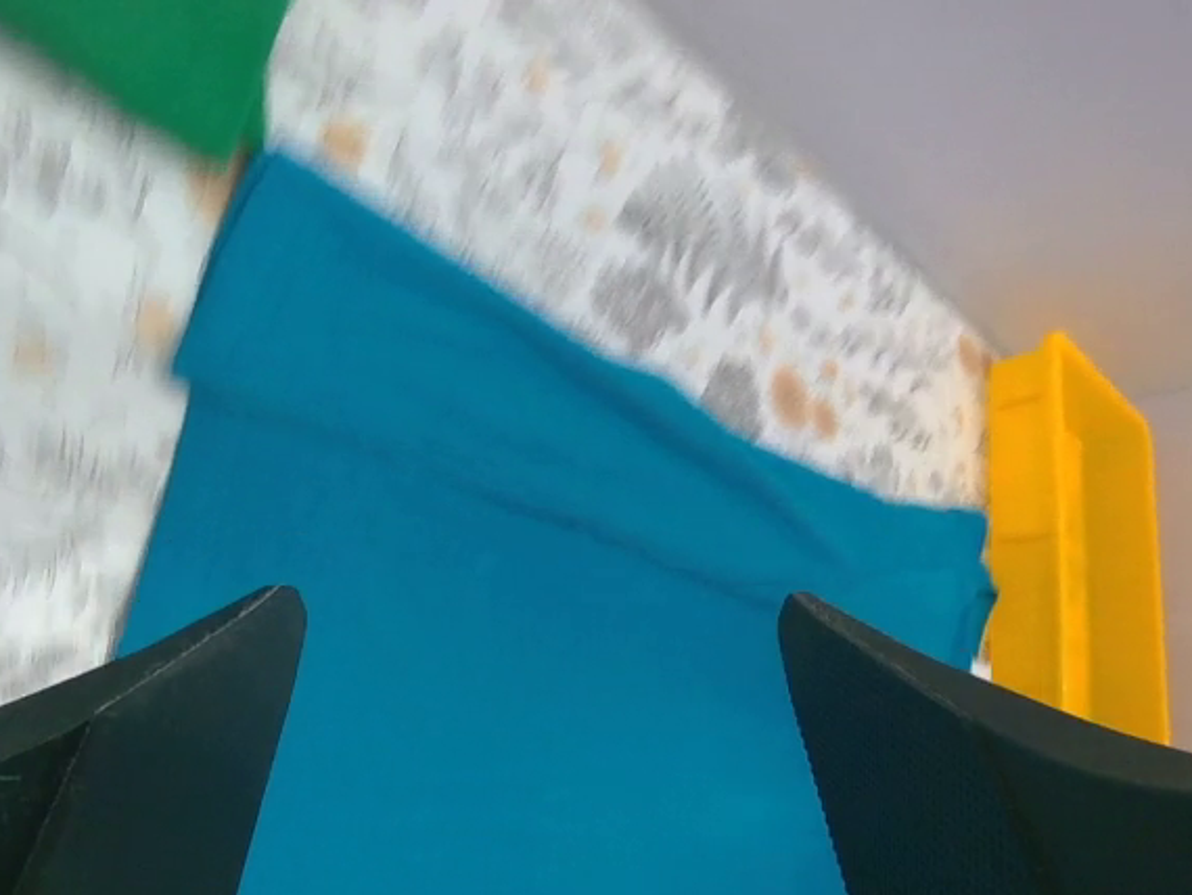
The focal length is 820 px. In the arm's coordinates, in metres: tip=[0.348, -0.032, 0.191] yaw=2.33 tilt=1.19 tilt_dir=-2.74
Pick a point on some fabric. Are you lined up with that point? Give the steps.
Fabric: at (178, 63)
Where the gripper would land, going straight down: (197, 630)
Gap right in the image ~ -0.029 m
Gap up in the image ~ 0.199 m
Image right, in the arm's axes = (cos(yaw), sin(yaw)) = (cos(2.33), sin(2.33)) = (-0.688, 0.725)
Image up, in the arm's axes = (-sin(yaw), cos(yaw)) = (-0.725, -0.688)
Move = gap right * image right + gap up * image up = -0.029 * (-0.688, 0.725) + 0.199 * (-0.725, -0.688) = (-0.124, -0.158) m
Goal = tip + move = (0.348, -0.032) + (-0.124, -0.158) = (0.224, -0.190) m
Distance to move = sqrt((-0.124)**2 + (-0.158)**2) = 0.201 m
Lined up (within 0.02 m)? 0.201 >= 0.02, so no
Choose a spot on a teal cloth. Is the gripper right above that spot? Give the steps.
Teal cloth: at (542, 795)
Where the gripper would land, going straight down: (197, 630)
Gap right in the image ~ 0.154 m
Gap up in the image ~ -0.069 m
Image right, in the arm's axes = (cos(yaw), sin(yaw)) = (cos(2.33), sin(2.33)) = (-0.688, 0.725)
Image up, in the arm's axes = (-sin(yaw), cos(yaw)) = (-0.725, -0.688)
Move = gap right * image right + gap up * image up = 0.154 * (-0.688, 0.725) + (-0.069) * (-0.725, -0.688) = (-0.056, 0.159) m
Goal = tip + move = (0.348, -0.032) + (-0.056, 0.159) = (0.292, 0.127) m
Distance to move = sqrt((-0.056)**2 + 0.159**2) = 0.169 m
Lined up (within 0.02 m)? 0.169 >= 0.02, so no
